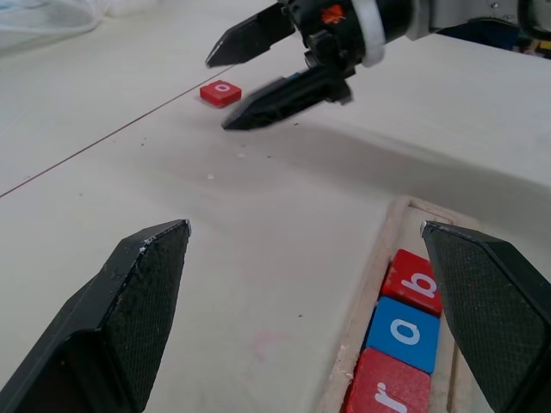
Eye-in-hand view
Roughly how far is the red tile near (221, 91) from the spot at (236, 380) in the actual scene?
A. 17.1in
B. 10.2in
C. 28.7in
B. 10.2in
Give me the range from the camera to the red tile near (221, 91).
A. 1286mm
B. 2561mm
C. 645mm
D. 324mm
D. 324mm
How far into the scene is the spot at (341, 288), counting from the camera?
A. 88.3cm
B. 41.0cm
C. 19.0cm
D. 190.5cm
C. 19.0cm
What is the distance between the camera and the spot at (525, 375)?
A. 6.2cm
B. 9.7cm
A. 6.2cm
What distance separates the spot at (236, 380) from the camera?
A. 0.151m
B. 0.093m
A. 0.151m
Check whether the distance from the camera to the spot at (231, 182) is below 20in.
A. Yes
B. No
A. Yes
